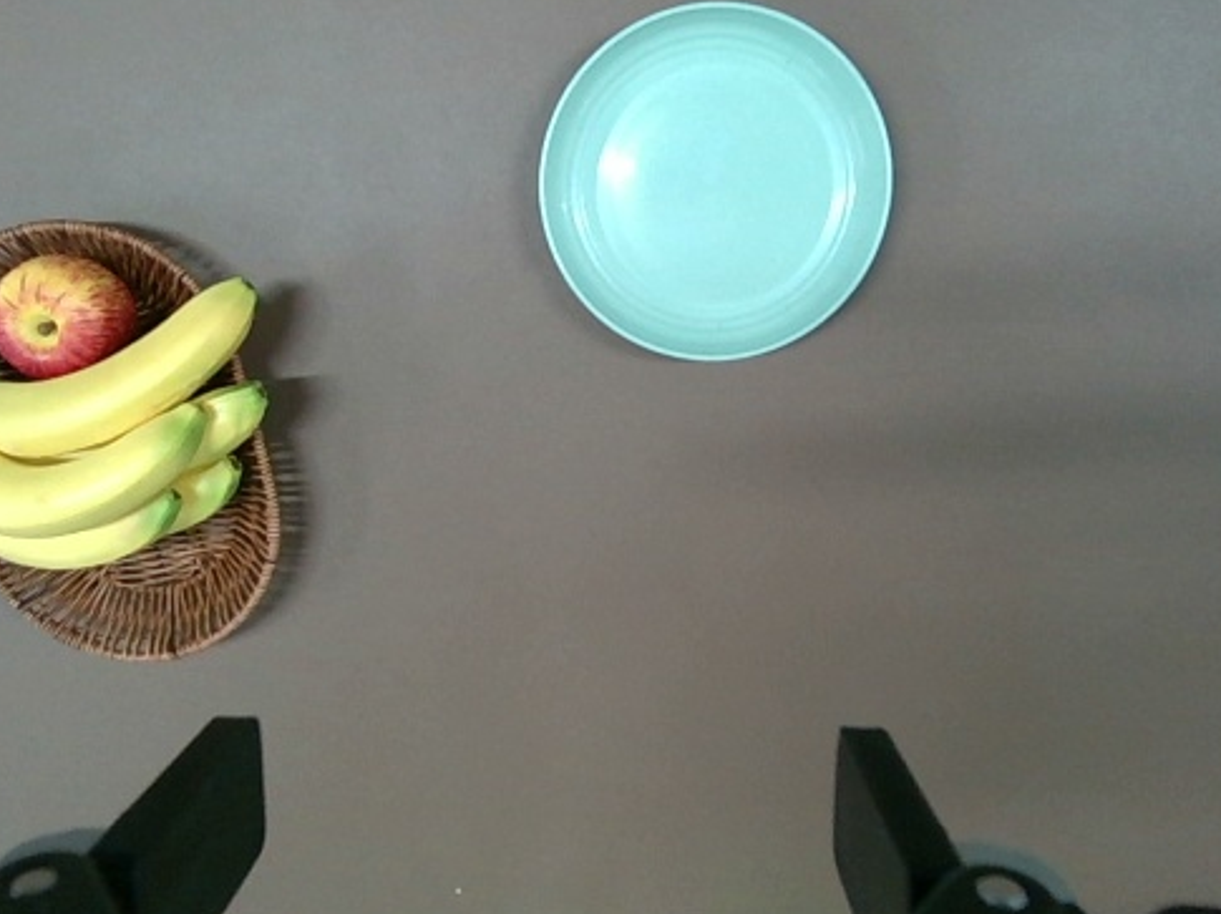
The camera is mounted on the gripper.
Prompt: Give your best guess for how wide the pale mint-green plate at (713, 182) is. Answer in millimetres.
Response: approximately 198 mm

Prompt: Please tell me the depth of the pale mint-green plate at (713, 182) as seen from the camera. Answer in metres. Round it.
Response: approximately 0.57 m

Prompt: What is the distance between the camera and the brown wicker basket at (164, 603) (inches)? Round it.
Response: approximately 25 in

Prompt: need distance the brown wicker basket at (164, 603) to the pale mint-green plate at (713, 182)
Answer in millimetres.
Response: approximately 443 mm

